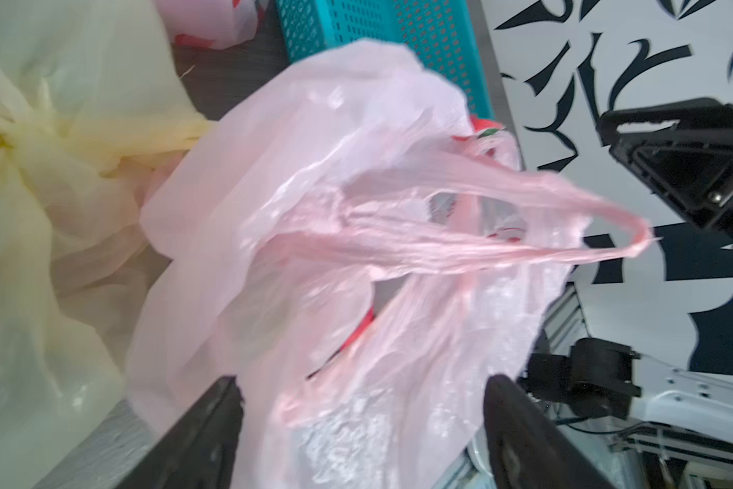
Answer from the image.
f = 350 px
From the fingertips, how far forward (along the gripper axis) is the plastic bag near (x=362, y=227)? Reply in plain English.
The plastic bag near (x=362, y=227) is 0.056 meters ahead.
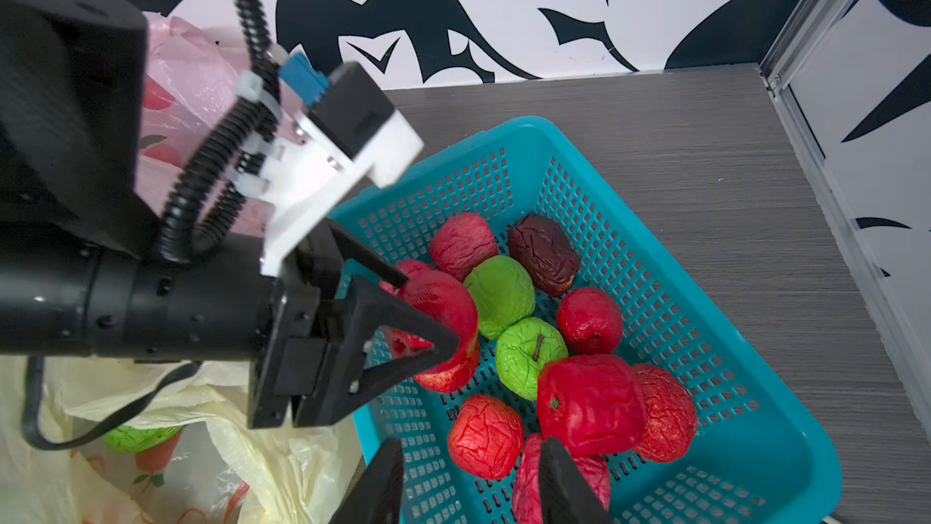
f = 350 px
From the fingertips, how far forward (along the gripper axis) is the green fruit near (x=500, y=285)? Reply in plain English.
The green fruit near (x=500, y=285) is 0.204 meters ahead.
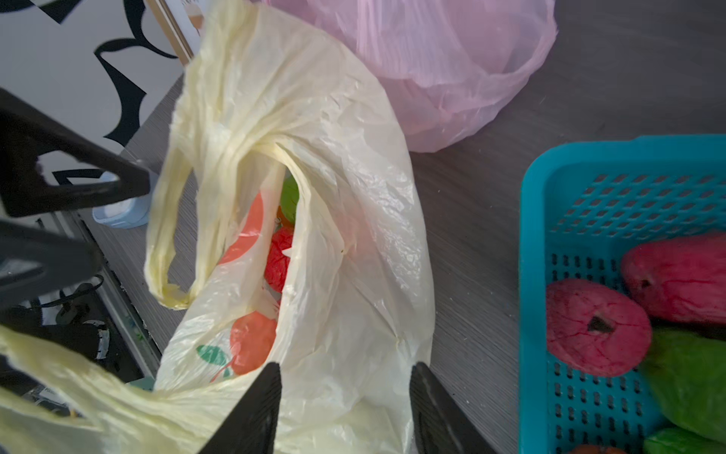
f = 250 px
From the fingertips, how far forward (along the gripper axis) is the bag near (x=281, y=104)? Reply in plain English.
The bag near (x=281, y=104) is 0.097 meters ahead.
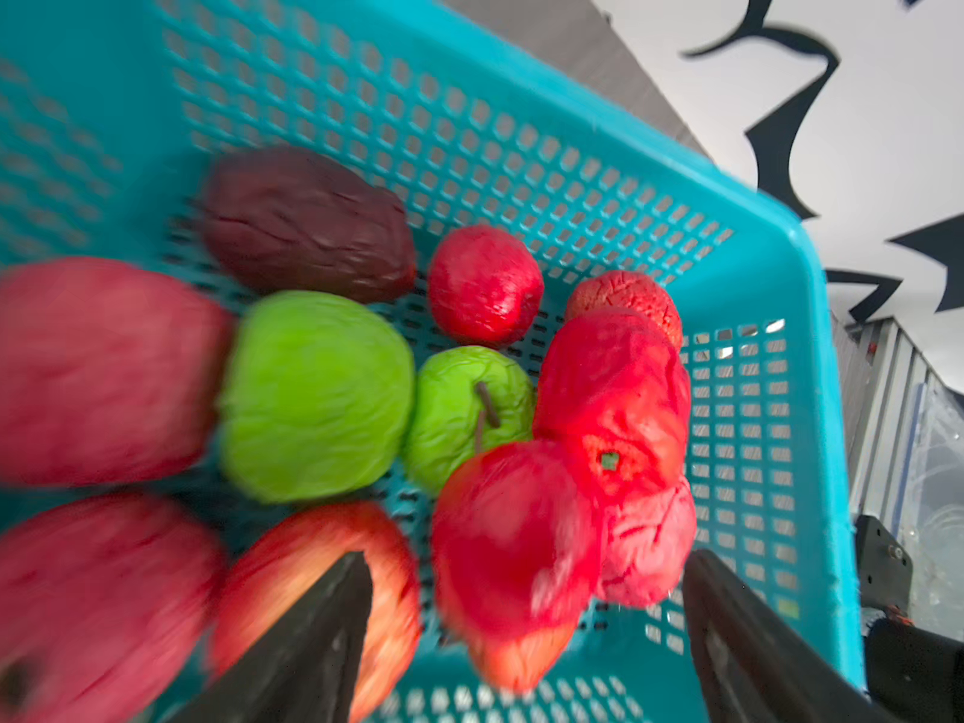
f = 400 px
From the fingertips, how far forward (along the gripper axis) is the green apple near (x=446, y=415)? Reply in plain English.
The green apple near (x=446, y=415) is 0.066 meters ahead.
